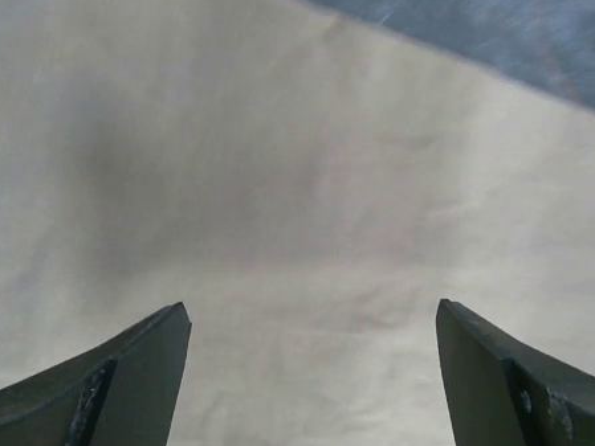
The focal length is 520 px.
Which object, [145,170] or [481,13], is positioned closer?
[145,170]

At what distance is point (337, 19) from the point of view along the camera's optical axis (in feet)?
0.648

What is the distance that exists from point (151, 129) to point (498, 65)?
0.481ft

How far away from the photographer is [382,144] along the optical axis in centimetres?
20.9

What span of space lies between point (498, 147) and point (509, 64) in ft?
0.118

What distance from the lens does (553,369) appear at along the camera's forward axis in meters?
0.090

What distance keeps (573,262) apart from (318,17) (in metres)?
0.167

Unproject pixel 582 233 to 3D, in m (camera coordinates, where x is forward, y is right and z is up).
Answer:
(0.247, 0.139, -0.005)

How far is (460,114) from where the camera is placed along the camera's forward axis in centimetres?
21.8

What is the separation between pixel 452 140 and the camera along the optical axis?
21.9cm

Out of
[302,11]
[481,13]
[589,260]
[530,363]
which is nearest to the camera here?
[530,363]

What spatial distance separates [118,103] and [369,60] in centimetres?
9.4

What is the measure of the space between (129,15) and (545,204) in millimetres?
191

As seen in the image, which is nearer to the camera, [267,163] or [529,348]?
[529,348]

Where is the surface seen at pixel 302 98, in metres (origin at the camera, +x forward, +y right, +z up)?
(0.196, 0.002, 0.046)

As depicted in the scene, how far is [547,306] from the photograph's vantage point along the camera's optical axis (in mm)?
245

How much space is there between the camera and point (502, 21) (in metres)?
0.220

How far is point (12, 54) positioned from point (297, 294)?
125 mm

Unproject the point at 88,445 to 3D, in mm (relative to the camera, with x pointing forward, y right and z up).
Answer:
(84, -34, -37)

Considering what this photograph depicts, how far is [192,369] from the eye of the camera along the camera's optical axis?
0.635 feet

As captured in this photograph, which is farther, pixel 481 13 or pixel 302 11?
pixel 481 13

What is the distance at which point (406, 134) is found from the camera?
0.693 feet

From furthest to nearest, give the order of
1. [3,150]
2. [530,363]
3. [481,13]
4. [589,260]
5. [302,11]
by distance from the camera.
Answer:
[589,260] > [481,13] > [302,11] > [3,150] > [530,363]
